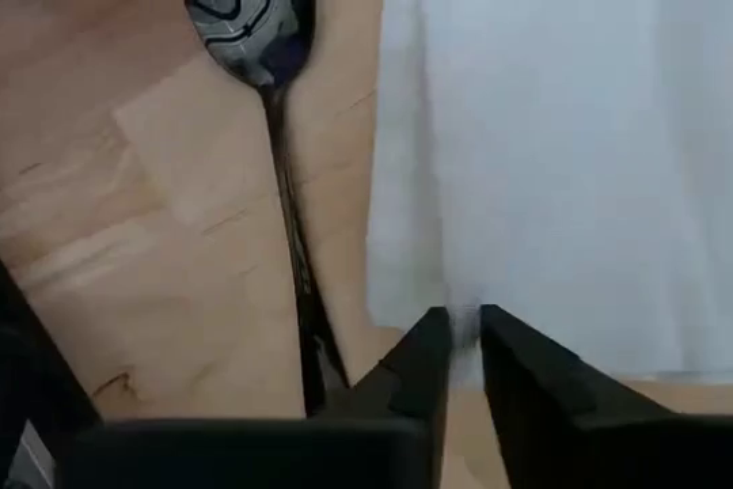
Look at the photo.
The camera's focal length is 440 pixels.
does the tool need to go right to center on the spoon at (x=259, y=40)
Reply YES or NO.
NO
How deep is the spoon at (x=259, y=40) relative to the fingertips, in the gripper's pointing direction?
5.1 cm
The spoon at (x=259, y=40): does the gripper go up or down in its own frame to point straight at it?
up
